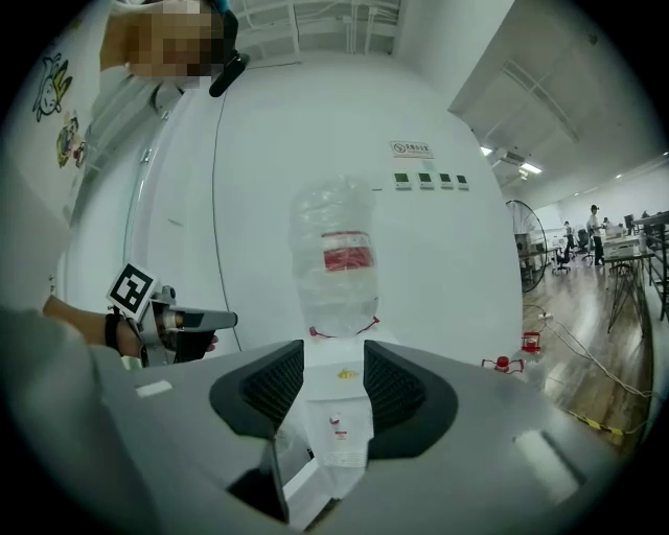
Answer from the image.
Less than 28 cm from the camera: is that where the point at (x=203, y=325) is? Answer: yep
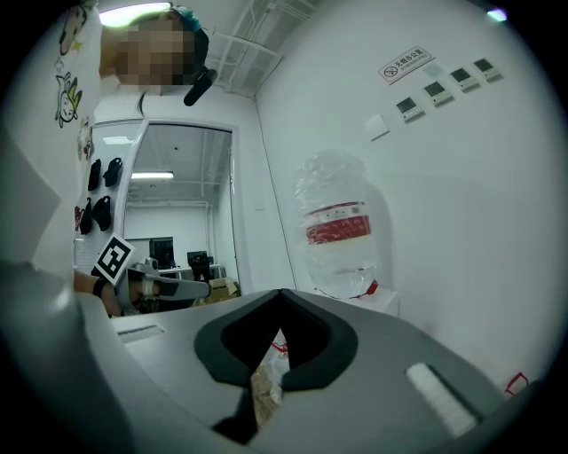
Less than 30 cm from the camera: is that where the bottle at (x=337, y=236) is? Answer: nope
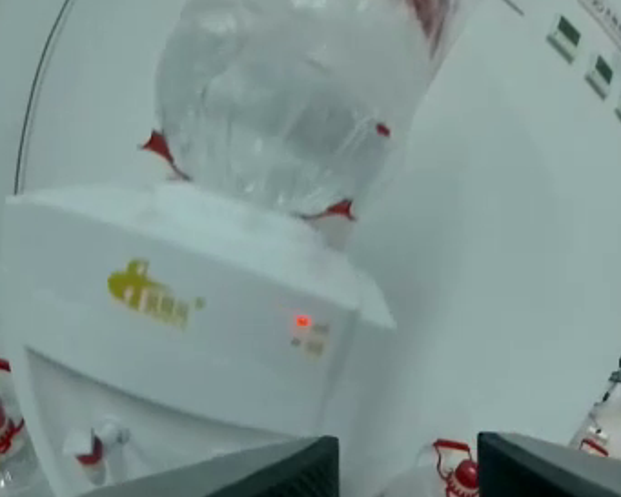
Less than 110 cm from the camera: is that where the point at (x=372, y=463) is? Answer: yep
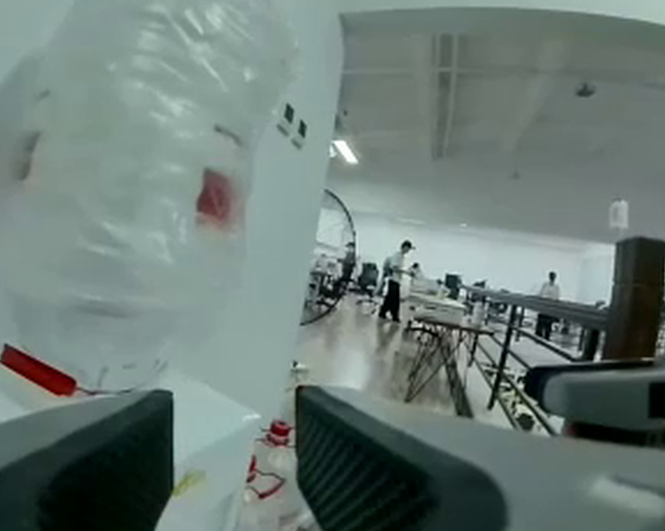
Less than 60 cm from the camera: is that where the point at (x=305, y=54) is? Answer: nope
